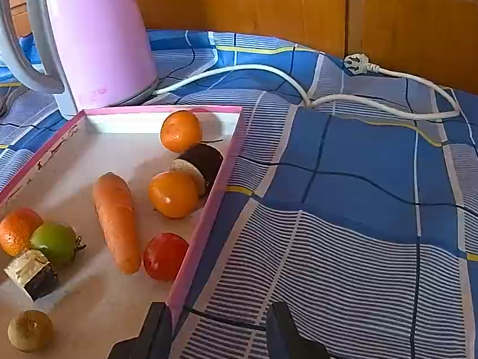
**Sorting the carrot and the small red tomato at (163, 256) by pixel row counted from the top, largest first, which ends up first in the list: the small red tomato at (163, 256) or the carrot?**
the small red tomato

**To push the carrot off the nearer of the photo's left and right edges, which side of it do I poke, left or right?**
right

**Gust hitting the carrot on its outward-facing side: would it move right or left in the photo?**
right

